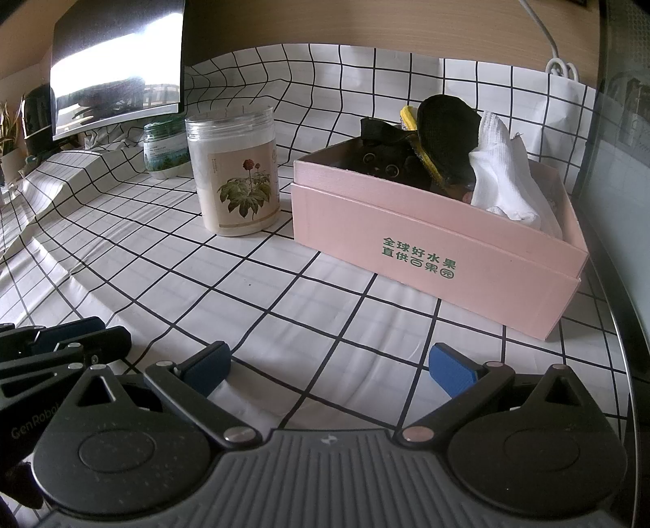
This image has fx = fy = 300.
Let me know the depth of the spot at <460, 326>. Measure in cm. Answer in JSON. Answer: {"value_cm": 16.4}
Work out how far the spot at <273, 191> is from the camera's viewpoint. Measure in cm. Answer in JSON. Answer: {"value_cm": 23.9}
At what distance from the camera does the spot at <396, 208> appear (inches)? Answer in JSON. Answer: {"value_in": 6.8}
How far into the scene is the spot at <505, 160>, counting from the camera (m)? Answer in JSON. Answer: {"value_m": 0.172}
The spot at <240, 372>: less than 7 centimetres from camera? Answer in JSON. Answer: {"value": false}
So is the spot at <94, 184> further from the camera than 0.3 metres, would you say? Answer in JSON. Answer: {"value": true}
